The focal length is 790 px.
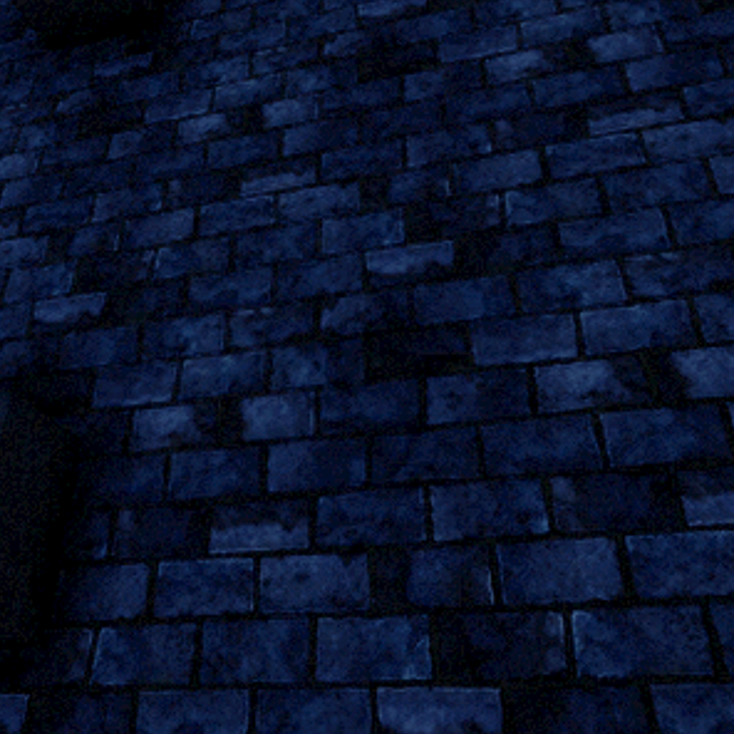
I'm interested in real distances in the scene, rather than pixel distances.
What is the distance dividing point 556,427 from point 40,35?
3455 mm

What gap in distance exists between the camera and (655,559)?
248 centimetres

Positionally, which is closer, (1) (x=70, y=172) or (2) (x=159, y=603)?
(2) (x=159, y=603)

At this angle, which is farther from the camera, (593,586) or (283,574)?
(283,574)

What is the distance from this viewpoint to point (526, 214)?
3.04m

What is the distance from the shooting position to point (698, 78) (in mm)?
3109

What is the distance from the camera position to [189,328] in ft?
10.5

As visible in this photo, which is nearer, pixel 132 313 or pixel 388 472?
pixel 388 472

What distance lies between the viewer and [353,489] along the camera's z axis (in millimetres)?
2772

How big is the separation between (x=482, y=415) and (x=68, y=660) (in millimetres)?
1579

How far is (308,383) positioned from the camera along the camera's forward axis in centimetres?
297

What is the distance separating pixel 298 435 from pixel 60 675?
108cm

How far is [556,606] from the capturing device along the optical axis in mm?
2498

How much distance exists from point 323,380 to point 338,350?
125 millimetres

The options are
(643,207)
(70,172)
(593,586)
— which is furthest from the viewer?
(70,172)

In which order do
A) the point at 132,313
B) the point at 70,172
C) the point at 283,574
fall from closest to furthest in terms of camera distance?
the point at 283,574, the point at 132,313, the point at 70,172

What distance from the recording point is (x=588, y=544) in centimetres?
254

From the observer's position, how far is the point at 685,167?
2.96 metres

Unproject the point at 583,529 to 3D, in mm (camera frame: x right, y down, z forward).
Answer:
(637, 452, 2559)

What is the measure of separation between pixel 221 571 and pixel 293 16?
2.70m

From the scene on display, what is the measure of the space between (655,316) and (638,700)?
115 centimetres

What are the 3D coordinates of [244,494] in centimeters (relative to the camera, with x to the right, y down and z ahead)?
(-43, 41, 285)

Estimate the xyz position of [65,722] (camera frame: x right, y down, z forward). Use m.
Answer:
(-0.96, 1.08, 2.69)
